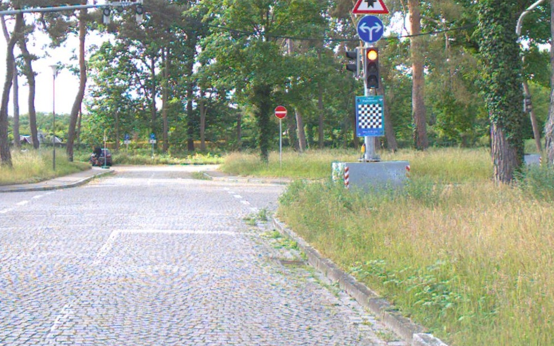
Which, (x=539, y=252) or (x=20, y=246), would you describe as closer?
(x=539, y=252)

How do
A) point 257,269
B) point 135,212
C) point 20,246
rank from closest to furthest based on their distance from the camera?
point 257,269 → point 20,246 → point 135,212

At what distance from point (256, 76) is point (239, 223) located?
95.7ft

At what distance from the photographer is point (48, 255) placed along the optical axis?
13.4 m

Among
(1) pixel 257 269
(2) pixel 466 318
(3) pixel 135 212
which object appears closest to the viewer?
(2) pixel 466 318

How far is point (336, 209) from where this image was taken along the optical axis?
54.6 feet

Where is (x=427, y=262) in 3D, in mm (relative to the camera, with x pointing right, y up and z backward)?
(1493, -854, -9765)

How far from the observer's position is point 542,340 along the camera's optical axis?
6.72 meters

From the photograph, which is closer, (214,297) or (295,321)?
(295,321)

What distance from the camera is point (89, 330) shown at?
7845 mm

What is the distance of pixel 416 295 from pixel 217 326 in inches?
83.2

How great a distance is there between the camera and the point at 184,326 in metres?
8.26

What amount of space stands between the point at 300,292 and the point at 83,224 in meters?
9.20

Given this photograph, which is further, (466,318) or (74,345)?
(466,318)

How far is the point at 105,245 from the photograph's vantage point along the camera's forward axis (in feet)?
48.4

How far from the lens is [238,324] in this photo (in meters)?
8.50

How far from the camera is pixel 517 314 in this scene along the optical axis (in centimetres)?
689

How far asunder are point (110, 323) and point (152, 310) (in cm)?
78

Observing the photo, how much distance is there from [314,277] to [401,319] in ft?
11.9

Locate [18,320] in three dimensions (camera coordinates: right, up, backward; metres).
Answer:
(-2.26, -1.23, -8.30)

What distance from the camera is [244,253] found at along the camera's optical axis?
46.6 feet

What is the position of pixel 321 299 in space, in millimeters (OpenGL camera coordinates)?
(480, -1307, -10519)

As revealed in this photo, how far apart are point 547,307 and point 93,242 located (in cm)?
972
